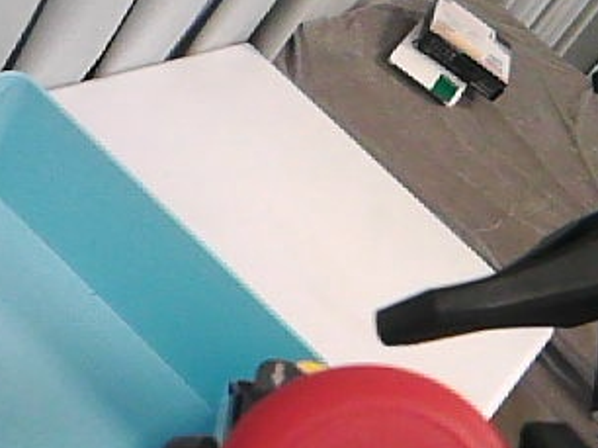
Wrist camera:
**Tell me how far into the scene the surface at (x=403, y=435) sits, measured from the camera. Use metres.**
0.101 m

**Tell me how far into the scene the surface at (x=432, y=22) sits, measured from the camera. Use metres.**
1.384 m

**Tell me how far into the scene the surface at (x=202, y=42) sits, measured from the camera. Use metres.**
1.079 m

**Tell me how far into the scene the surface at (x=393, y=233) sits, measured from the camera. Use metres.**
1.022 m

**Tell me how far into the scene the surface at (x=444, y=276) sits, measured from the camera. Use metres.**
1.013 m

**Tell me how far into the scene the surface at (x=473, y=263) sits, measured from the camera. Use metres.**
1.064 m

